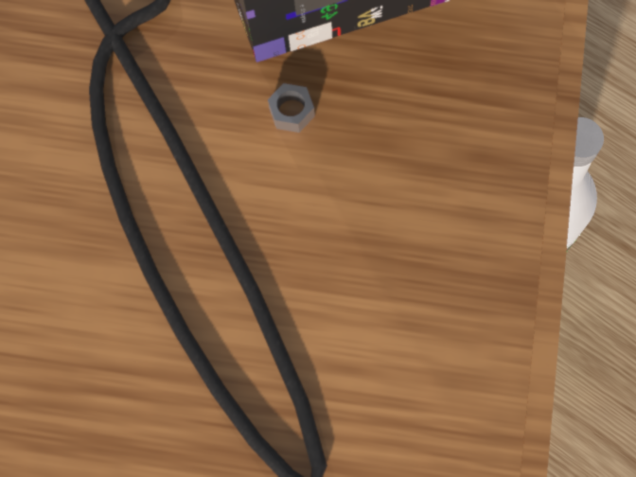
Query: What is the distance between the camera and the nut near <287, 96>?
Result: ~12.0 in
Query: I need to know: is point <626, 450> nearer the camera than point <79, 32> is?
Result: no
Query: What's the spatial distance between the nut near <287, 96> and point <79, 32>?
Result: ~2.9 in
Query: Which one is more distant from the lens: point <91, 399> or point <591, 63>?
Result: point <591, 63>
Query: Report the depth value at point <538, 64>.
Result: ~12.1 in
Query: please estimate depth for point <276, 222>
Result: ~11.6 in
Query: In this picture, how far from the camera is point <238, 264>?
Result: ~11.3 in
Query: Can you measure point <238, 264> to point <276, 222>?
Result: ~0.7 in
